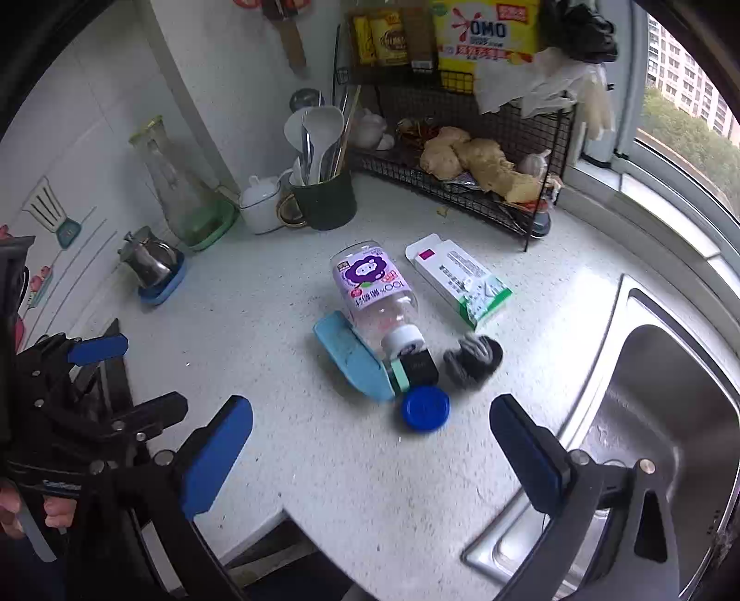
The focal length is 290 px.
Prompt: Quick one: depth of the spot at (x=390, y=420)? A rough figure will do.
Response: 24 cm

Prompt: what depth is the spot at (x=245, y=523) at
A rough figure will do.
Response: 20 cm

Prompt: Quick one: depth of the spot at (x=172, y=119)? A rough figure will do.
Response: 33 cm

